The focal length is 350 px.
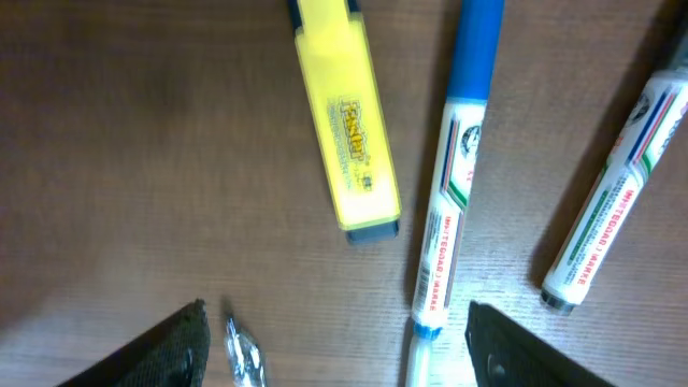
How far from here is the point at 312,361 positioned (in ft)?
0.571

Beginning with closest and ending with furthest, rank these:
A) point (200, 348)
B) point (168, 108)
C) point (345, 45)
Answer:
point (200, 348) < point (345, 45) < point (168, 108)

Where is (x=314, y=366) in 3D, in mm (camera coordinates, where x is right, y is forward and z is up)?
(-13, 175, -87)

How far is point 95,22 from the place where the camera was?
134 mm

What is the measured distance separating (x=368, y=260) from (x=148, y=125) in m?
0.111

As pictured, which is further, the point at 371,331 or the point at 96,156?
the point at 371,331

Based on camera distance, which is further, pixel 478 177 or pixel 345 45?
pixel 478 177

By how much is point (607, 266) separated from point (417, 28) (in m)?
0.137

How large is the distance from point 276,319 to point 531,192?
13.0cm

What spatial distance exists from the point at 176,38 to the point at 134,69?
22 millimetres

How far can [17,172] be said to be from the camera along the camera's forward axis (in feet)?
0.493

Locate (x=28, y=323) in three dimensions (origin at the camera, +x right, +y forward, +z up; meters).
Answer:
(-0.153, 0.170, -0.064)

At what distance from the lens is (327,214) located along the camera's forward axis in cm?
15.4

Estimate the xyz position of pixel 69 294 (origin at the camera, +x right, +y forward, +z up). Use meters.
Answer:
(-0.130, 0.166, -0.049)

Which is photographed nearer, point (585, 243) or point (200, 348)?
point (200, 348)

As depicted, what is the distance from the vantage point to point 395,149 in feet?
0.480

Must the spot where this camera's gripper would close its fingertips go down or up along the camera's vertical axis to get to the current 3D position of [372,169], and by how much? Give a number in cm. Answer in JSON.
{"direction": "up", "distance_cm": 4.4}

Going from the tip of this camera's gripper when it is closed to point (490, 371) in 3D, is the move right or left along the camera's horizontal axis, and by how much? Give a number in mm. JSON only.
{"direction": "right", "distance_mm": 36}

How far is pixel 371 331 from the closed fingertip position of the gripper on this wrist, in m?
0.083

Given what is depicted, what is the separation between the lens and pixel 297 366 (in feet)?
0.574

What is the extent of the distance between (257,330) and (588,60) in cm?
18.6

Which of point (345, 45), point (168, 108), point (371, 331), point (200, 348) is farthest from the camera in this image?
point (371, 331)

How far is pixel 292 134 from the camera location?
145 mm

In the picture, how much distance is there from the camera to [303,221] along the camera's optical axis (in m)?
0.155

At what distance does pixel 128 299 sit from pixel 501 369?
0.539 feet

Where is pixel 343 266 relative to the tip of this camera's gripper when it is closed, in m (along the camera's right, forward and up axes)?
(0.001, 0.066, 0.001)

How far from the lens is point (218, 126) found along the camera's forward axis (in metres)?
0.144
